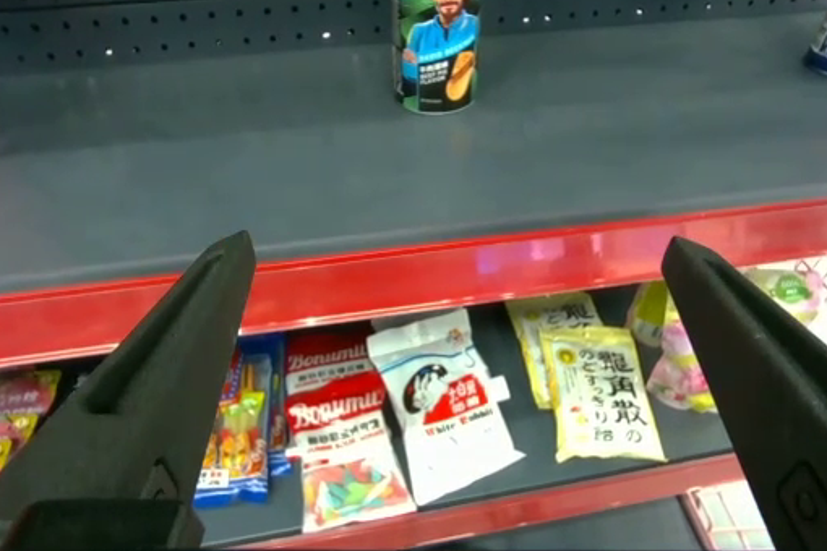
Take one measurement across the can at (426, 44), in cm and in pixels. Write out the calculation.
Actual size: about 6.1 cm
Edge pixels: (394, 44), (477, 44)
Size in the image = 477 - 394 = 83 px
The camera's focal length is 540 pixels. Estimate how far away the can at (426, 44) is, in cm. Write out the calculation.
Distance = focal length * actual size / size in the image = 540 * 6.1 / 83 = 39.7 cm
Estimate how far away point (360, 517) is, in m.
0.61
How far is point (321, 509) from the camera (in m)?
0.61
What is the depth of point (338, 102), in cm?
44.3
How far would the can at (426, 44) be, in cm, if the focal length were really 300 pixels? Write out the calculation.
Distance = focal length * actual size / size in the image = 300 * 6.1 / 83 = 22.0 cm
